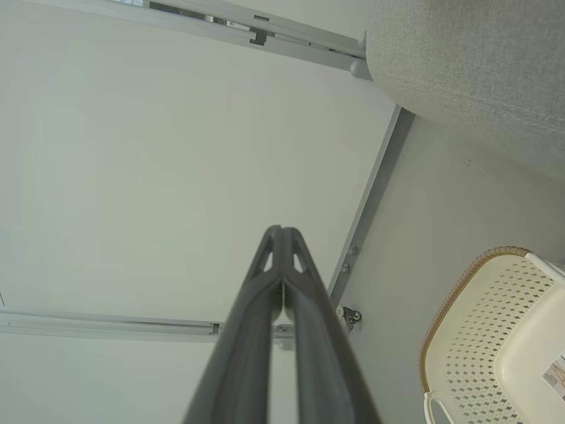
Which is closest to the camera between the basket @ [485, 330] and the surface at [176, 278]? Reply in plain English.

From the camera's viewpoint, the closer of the basket @ [485, 330] and the surface at [176, 278] is the basket @ [485, 330].

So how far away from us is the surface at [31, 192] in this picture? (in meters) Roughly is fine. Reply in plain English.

The surface at [31, 192] lies at roughly 0.80 m from the camera.

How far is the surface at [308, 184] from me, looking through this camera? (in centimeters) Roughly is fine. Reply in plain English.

The depth of the surface at [308, 184] is 90 cm.

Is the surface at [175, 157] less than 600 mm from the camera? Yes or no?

no

